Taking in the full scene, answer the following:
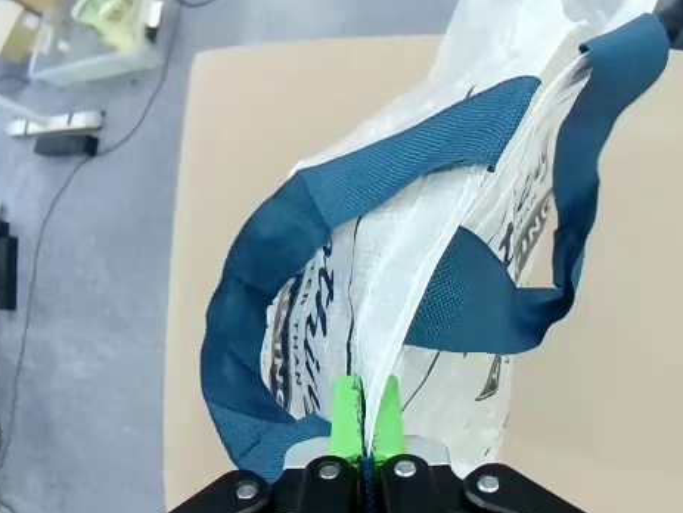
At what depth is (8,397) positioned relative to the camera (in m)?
1.776

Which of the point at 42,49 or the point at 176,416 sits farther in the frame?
the point at 42,49

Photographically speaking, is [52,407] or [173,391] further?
[52,407]

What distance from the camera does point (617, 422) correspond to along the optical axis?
0.482m

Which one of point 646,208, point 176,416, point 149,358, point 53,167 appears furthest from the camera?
point 53,167

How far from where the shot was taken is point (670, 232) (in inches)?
19.22

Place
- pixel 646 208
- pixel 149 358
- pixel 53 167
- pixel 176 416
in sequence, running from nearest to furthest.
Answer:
1. pixel 646 208
2. pixel 176 416
3. pixel 149 358
4. pixel 53 167

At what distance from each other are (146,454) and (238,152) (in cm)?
132.7

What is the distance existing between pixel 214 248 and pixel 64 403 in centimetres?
146.6

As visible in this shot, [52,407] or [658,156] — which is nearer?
[658,156]

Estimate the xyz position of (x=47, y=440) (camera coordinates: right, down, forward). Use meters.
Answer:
(-1.094, 0.662, 1.701)

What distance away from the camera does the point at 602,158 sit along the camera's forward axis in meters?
0.515

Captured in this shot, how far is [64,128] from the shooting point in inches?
72.02

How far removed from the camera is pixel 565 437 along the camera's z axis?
0.494 meters

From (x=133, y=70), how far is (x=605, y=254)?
181.1 centimetres

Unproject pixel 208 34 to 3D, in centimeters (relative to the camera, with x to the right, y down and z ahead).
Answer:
(-47.0, -78.8, 175.3)

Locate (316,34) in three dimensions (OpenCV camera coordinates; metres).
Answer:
(-0.084, -0.721, 1.643)

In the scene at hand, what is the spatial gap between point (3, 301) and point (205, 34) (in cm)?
127.1

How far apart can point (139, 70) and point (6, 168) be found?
0.735 m

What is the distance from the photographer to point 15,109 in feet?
6.277

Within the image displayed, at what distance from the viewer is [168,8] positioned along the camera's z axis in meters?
1.821

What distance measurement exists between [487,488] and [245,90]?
60.6cm

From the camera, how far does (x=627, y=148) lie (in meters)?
0.509
